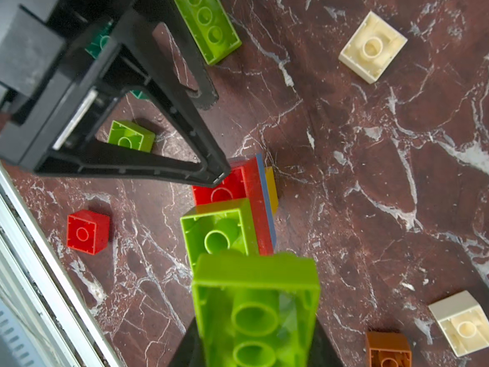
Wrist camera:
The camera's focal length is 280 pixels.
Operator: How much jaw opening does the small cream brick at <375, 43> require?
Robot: 0.031m
